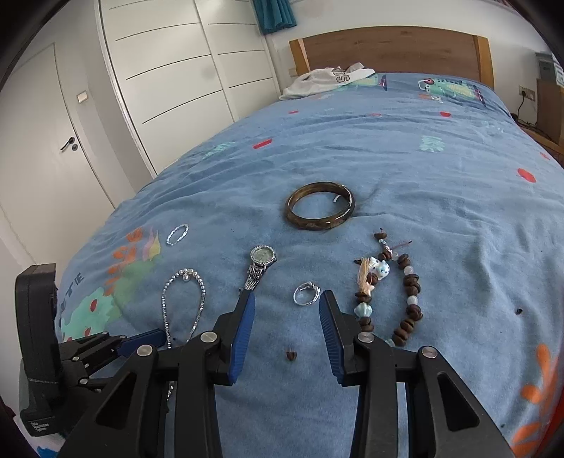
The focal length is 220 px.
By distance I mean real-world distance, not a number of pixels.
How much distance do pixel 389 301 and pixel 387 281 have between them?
0.057 ft

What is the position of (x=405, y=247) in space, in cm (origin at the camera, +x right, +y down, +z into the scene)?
(9.8, 0.6, 16.2)

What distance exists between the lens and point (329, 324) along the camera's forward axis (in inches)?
3.65

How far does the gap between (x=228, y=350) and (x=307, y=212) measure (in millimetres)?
180

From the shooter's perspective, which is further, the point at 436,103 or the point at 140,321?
the point at 436,103

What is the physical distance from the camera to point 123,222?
0.434m

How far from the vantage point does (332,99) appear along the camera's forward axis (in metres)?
0.809

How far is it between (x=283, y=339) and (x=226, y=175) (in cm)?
30.9

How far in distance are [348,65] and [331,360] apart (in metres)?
1.824

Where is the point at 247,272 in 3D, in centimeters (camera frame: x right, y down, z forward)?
(-3.7, 3.0, 19.8)

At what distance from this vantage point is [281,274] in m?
0.183

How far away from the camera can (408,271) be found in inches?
5.62

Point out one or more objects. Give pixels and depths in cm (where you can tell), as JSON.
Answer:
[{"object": "silver ring", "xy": [310, 285]}, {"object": "twisted silver bracelet", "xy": [177, 234]}, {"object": "wooden headboard", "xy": [388, 49]}, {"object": "brown beaded bracelet", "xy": [410, 292]}, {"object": "silver watch", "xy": [262, 255], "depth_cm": 20.5}, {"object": "white garment", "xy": [327, 83], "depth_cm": 103.7}]

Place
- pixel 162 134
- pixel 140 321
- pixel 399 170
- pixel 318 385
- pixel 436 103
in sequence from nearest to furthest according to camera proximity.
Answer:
pixel 318 385 → pixel 140 321 → pixel 399 170 → pixel 436 103 → pixel 162 134

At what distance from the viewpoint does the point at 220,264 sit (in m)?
0.215

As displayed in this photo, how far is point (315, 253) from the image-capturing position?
0.185 meters

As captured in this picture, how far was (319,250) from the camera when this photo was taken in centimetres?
18.6

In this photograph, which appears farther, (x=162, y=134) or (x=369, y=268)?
(x=162, y=134)
